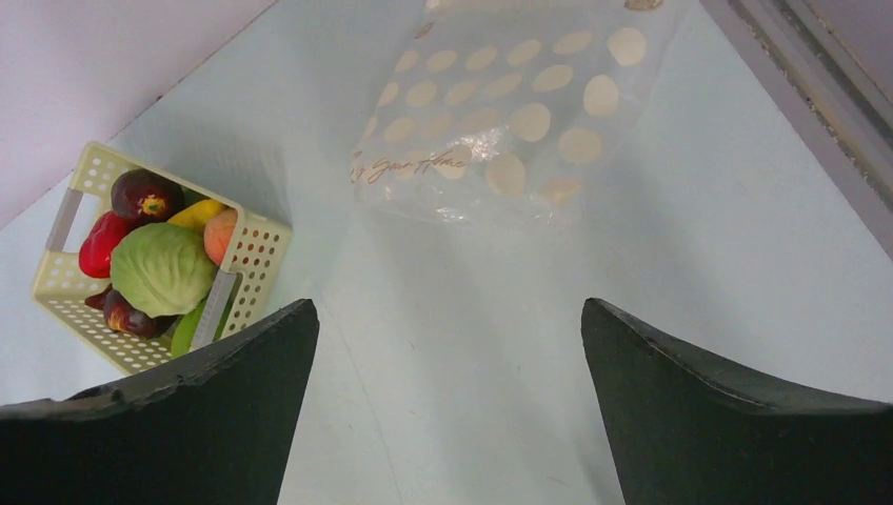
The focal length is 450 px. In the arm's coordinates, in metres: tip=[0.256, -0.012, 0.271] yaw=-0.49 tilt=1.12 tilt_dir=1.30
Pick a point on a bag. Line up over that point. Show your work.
Bag: pixel (513, 99)
Spot straight below the gripper: (574, 328)
Error right in the picture: about -0.021 m
Error up in the picture: about 0.167 m
Picture right, in the arm's axes = (cos(yaw), sin(yaw)) = (cos(-0.49), sin(-0.49)) = (0.882, -0.471)
Picture up, in the arm's axes = (-sin(yaw), cos(yaw)) = (0.471, 0.882)
Move = error right * picture right + error up * picture up = -0.021 * (0.882, -0.471) + 0.167 * (0.471, 0.882) = (0.060, 0.157) m
Target = tip + move = (0.256, -0.012) + (0.060, 0.157) = (0.316, 0.145) m
Length of the move = sqrt(0.060^2 + 0.157^2) = 0.168 m
Already lined up (within 0.02 m)? 0.168 >= 0.02, so no
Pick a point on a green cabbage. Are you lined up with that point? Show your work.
Green cabbage: pixel (162, 265)
Spot straight below the gripper: (574, 328)
Error right in the picture: about -0.380 m
Error up in the picture: about 0.062 m
Picture right, in the arm's axes = (cos(yaw), sin(yaw)) = (cos(-0.49), sin(-0.49)) = (0.882, -0.471)
Picture up, in the arm's axes = (-sin(yaw), cos(yaw)) = (0.471, 0.882)
Move = error right * picture right + error up * picture up = -0.380 * (0.882, -0.471) + 0.062 * (0.471, 0.882) = (-0.306, 0.234) m
Target = tip + move = (0.256, -0.012) + (-0.306, 0.234) = (-0.050, 0.222) m
Length of the move = sqrt((-0.306)^2 + 0.234^2) = 0.385 m
Lined up (within 0.02 m)? 0.385 >= 0.02, so no
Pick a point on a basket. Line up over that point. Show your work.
Basket: pixel (255, 251)
Spot straight below the gripper: (574, 328)
Error right in the picture: about -0.309 m
Error up in the picture: about 0.080 m
Picture right, in the arm's axes = (cos(yaw), sin(yaw)) = (cos(-0.49), sin(-0.49)) = (0.882, -0.471)
Picture up, in the arm's axes = (-sin(yaw), cos(yaw)) = (0.471, 0.882)
Move = error right * picture right + error up * picture up = -0.309 * (0.882, -0.471) + 0.080 * (0.471, 0.882) = (-0.235, 0.216) m
Target = tip + move = (0.256, -0.012) + (-0.235, 0.216) = (0.021, 0.204) m
Length of the move = sqrt((-0.235)^2 + 0.216^2) = 0.319 m
Already lined up (within 0.02 m)? 0.319 >= 0.02, so no
